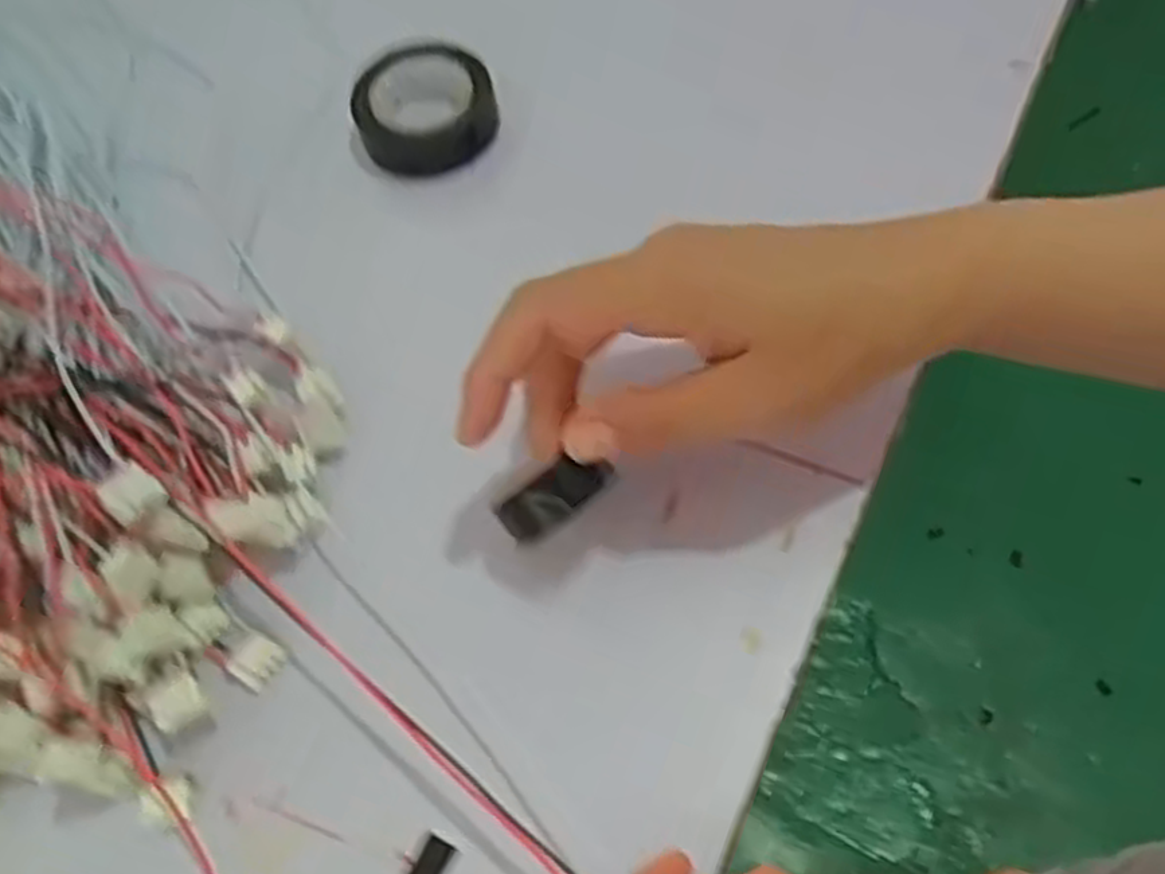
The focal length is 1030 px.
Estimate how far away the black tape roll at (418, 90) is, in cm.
44.3
